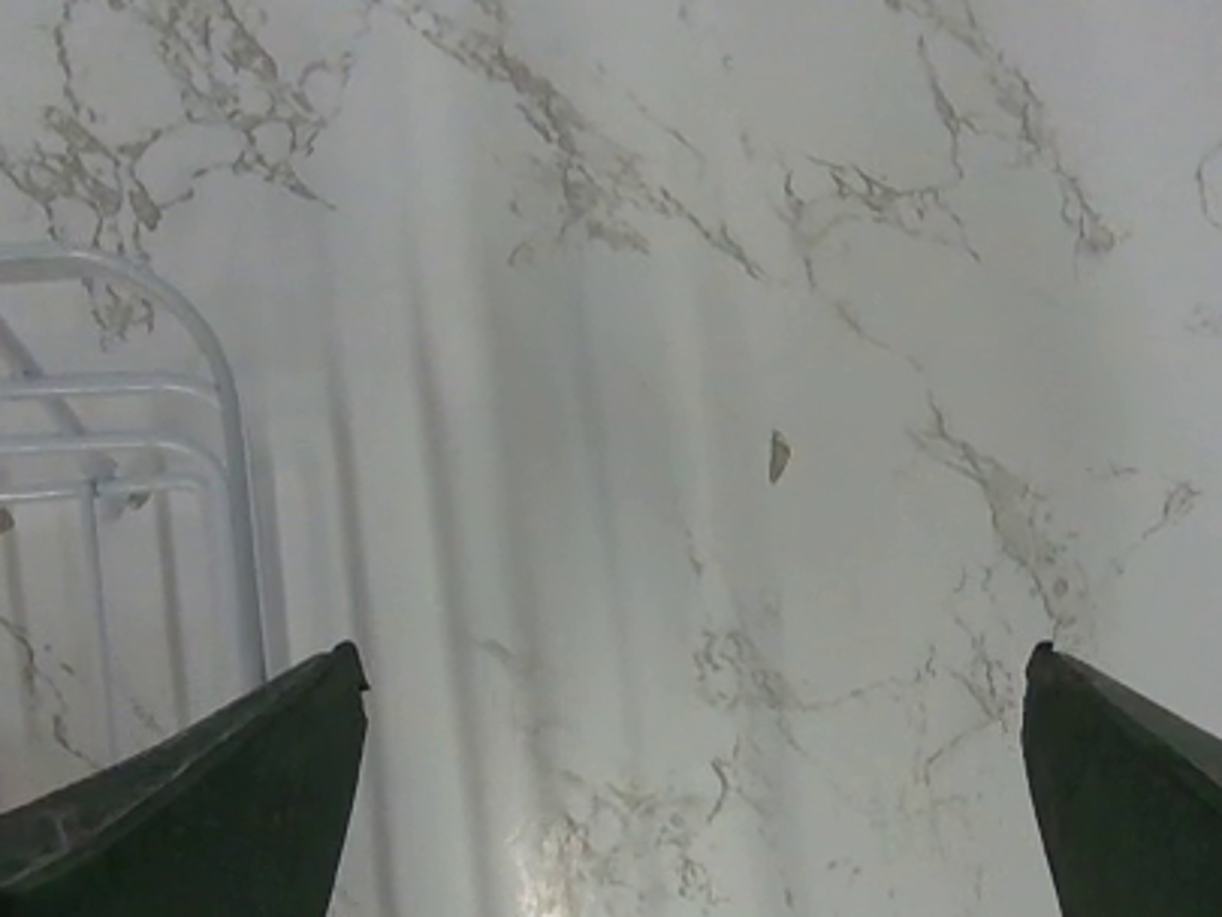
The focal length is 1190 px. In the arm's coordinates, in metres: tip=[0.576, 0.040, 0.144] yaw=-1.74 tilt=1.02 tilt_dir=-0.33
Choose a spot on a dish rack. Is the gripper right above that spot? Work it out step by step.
Dish rack: pixel (1, 589)
Spot straight below the gripper: (558, 680)
Error right in the picture ≈ -0.115 m
Error up in the picture ≈ 0.019 m
Picture right, in the arm's axes = (cos(yaw), sin(yaw)) = (cos(-1.74), sin(-1.74)) = (-0.168, -0.986)
Picture up, in the arm's axes = (-sin(yaw), cos(yaw)) = (0.986, -0.168)
Move = error right × picture right + error up × picture up = -0.115 × (-0.168, -0.986) + 0.019 × (0.986, -0.168) = (0.038, 0.110) m
Target = tip + move = (0.576, 0.040) + (0.038, 0.110) = (0.614, 0.150) m
Length of the move = √(0.038² + 0.110²) = 0.116 m
Lined up (within 0.02 m)? 0.116 ≥ 0.02, so no
